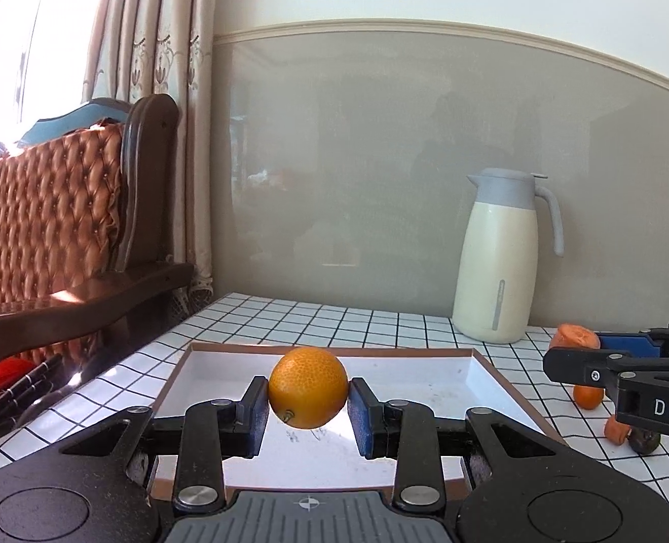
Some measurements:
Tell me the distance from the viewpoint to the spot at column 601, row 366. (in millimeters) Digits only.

138

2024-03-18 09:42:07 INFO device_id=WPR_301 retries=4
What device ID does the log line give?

WPR_301

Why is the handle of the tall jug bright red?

It isn't red; it's grey.

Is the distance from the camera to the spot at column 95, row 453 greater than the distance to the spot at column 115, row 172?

No.

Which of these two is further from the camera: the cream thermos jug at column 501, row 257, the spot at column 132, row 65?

spot at column 132, row 65

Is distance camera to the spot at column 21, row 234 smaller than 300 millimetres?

No.

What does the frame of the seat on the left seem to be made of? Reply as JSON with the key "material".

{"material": "wood"}

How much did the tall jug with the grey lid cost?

I can't tell the jug's price from the photo.

